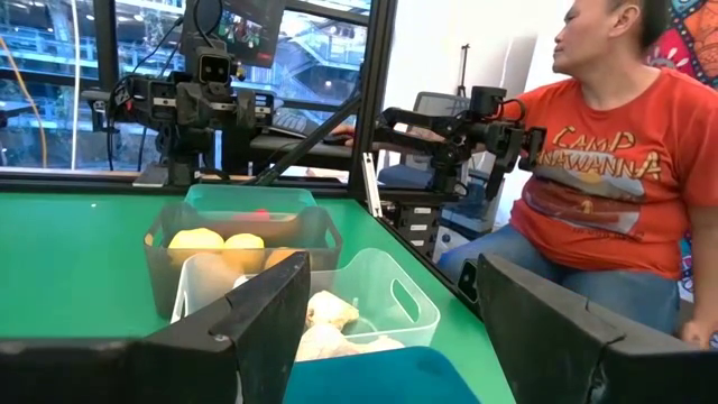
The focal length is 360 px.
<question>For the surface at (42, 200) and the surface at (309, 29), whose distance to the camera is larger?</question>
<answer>The surface at (309, 29).</answer>
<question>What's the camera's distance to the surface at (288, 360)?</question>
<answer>~3.3 inches.</answer>
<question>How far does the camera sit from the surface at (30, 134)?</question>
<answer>~93.6 inches.</answer>
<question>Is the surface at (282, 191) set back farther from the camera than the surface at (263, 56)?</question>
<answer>No.</answer>
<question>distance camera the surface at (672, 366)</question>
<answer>~1.8 inches.</answer>
